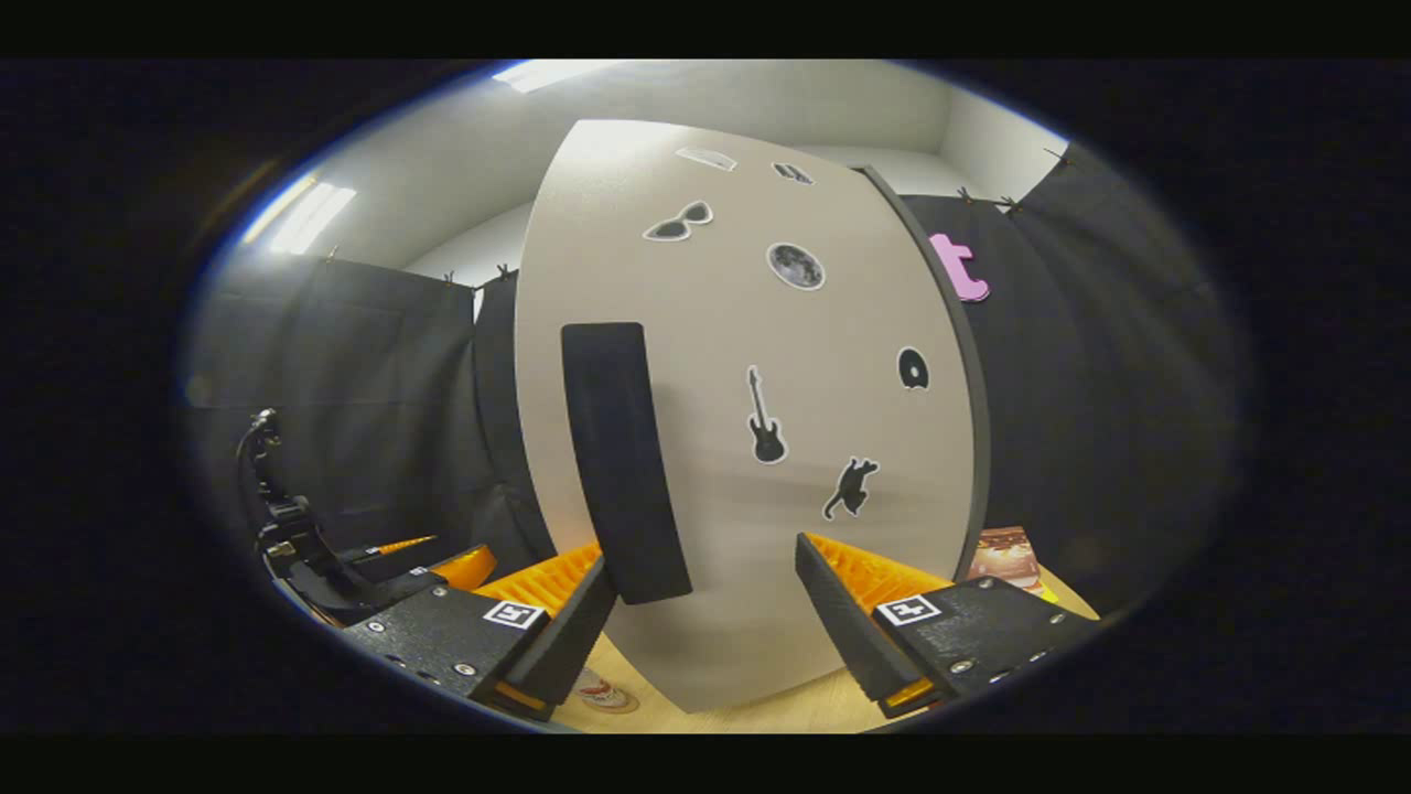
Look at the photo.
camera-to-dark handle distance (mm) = 121
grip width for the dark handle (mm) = 31
